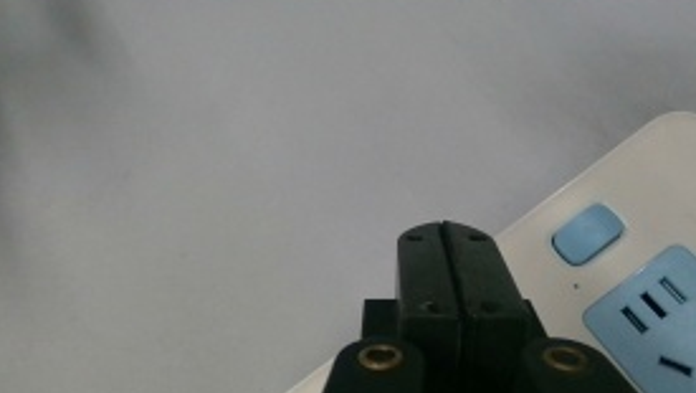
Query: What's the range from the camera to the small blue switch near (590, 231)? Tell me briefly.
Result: Around 152 millimetres.
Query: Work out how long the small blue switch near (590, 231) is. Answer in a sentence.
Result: It measures roughly 19 millimetres.
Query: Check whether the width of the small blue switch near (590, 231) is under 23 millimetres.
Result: Yep
